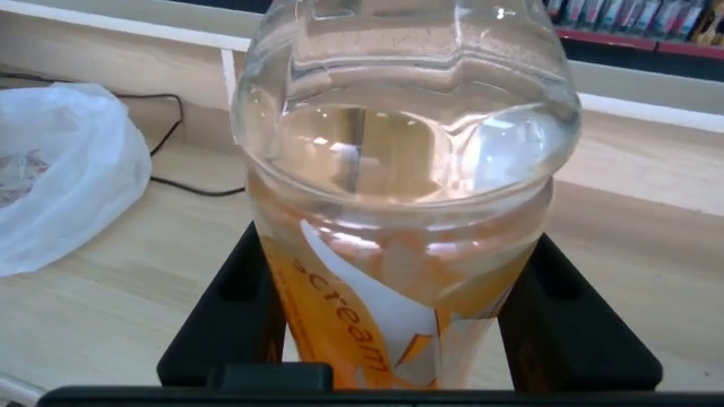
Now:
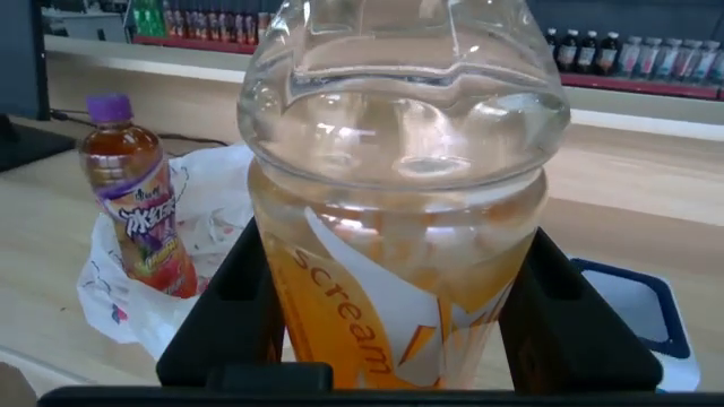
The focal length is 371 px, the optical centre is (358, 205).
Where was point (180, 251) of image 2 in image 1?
out of view
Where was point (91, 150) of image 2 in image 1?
out of view
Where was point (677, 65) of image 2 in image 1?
[624, 14]
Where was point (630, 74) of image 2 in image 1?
[579, 22]
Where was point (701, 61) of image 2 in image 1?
[648, 11]
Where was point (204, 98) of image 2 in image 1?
[64, 38]
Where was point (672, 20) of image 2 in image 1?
out of view
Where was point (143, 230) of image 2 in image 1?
out of view
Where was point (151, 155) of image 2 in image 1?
out of view
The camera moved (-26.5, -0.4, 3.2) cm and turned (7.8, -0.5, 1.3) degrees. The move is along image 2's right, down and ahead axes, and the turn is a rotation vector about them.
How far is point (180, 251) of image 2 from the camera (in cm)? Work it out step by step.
In image 1: out of view, so can't triangulate
Estimated depth ≈ 36.4 cm
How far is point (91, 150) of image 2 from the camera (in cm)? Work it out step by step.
In image 1: out of view, so can't triangulate
Estimated depth ≈ 29.0 cm
